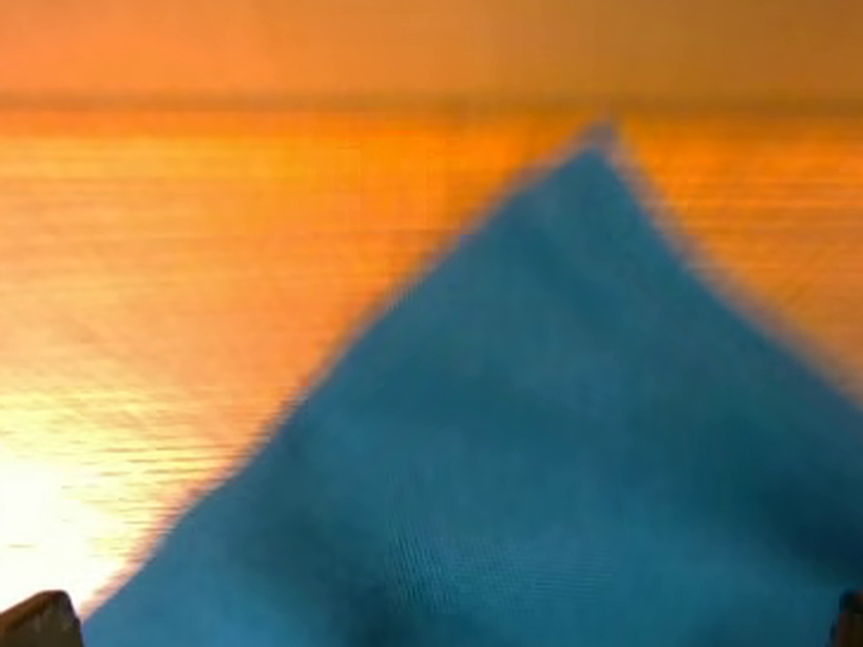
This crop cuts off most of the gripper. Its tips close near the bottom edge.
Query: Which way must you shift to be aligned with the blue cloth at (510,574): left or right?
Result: right
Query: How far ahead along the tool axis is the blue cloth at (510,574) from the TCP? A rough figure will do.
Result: 6 cm
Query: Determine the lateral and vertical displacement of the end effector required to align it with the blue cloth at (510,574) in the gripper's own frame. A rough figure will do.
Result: right 1 cm; down 5 cm
